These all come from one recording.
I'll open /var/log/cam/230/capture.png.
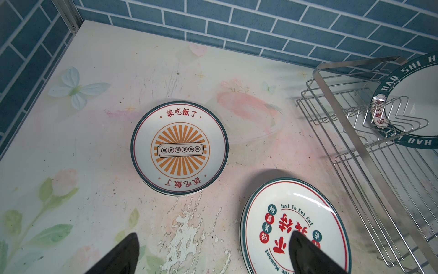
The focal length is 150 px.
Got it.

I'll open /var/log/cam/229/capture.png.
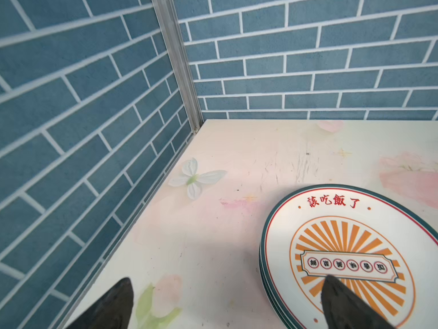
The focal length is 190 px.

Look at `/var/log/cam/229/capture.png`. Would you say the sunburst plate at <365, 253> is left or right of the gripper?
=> Right.
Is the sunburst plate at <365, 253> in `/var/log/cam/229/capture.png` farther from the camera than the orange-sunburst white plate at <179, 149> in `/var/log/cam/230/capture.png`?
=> No.
